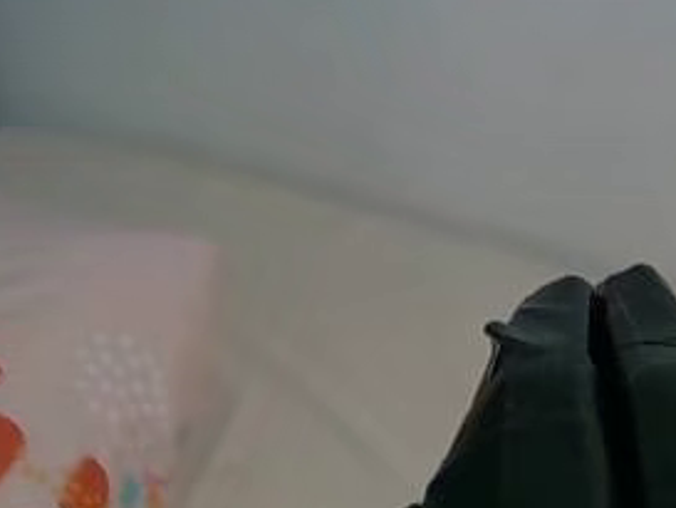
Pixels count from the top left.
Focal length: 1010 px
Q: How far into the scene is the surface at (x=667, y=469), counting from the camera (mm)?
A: Around 70 millimetres.
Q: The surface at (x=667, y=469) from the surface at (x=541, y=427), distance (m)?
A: They're about 0.010 metres apart.
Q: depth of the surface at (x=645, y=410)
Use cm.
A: Somewhere near 7.4 centimetres.
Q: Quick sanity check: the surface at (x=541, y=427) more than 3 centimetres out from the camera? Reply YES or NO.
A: YES
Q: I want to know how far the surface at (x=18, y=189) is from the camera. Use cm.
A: It's roughly 88.4 centimetres from the lens.
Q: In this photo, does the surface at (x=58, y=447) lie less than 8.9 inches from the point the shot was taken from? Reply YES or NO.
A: NO
